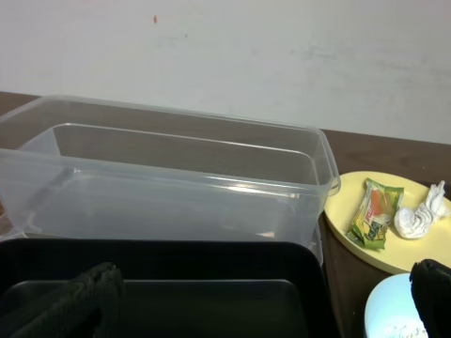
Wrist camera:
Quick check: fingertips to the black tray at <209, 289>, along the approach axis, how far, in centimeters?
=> Estimated 12.6 centimeters.
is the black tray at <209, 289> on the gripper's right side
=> No
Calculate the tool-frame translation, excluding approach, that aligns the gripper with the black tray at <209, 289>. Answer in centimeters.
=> Move the gripper 4.9 centimeters to the left and 14.4 centimeters down.
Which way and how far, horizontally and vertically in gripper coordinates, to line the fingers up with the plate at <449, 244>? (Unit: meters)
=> Aligning the claw with the plate at <449, 244> in the gripper's own frame takes 0.215 meters to the right and 0.162 meters down.
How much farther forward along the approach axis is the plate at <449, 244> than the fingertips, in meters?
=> 0.209 meters.
